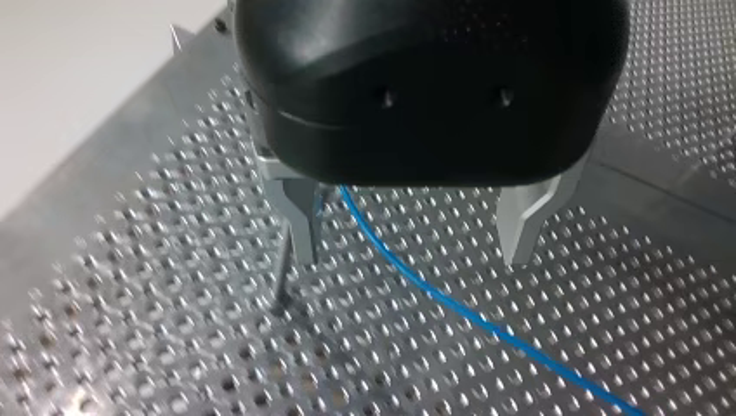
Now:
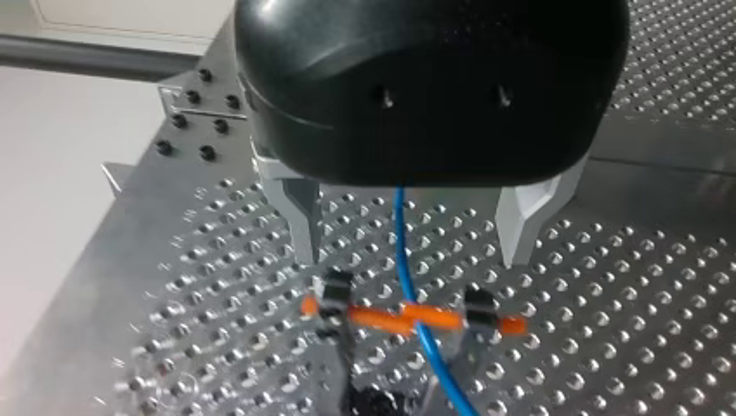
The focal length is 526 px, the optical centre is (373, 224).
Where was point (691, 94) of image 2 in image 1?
[643, 116]
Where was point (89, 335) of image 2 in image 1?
[140, 136]
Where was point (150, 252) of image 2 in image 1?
[193, 98]
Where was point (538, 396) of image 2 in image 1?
[421, 264]
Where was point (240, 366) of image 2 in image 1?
[233, 185]
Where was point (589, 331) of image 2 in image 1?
[475, 242]
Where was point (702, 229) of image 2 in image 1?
[592, 208]
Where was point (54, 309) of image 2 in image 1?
[121, 113]
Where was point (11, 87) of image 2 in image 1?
out of view
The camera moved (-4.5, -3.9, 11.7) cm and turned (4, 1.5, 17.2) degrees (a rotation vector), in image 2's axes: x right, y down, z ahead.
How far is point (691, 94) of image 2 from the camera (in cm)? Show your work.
Match in image 1: (643, 116)
Lens distortion: small
With the camera's turn undone = (643, 116) rotated by (-4, -1.5, -17.2) degrees = (585, 84)
Shift in x = 585 - 691 = -106 px
Pixels from centre = 585 - 373 = 212 px
Depth = (focal length * move right - pixels from centre * move ahead) / shift = (526 * (-4.5) - 212 * 11.7) / (-106) = (-2367 - 2480.4) / (-106) = -4847.4 / (-106) = 45.7 cm
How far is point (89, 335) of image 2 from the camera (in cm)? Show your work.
Match in image 1: (140, 136)
Lens distortion: small
With the camera's turn undone = (140, 136) rotated by (-4, -1.5, -17.2) degrees = (114, 247)
Shift in y = 247 - 335 = -88 px
Pixels from centre = 247 - 224 = 23 px
Depth = (focal length * move down - pixels from centre * move ahead) / shift = (526 * (-3.9) - 23 * 11.7) / (-88) = (-2051.4 - 269.1) / (-88) = -2320.5 / (-88) = 26.4 cm
